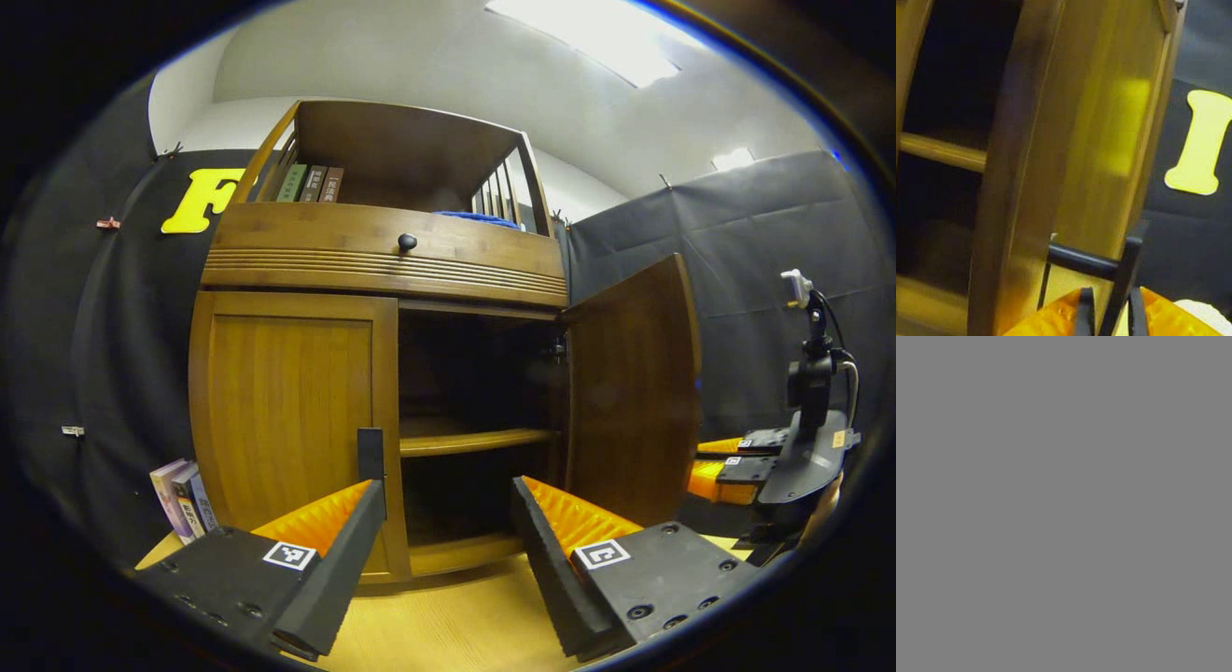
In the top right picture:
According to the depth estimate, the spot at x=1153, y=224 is 95.0 cm from the camera.
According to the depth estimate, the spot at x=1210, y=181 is 91.3 cm from the camera.
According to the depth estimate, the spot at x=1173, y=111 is 86.9 cm from the camera.
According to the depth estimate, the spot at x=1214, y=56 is 82.8 cm from the camera.
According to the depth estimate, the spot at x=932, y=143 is 41.0 cm from the camera.
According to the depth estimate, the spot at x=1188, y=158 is 89.9 cm from the camera.
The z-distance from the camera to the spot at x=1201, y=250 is 97.1 cm.
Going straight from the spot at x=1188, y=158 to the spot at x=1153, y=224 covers 23.1 cm.
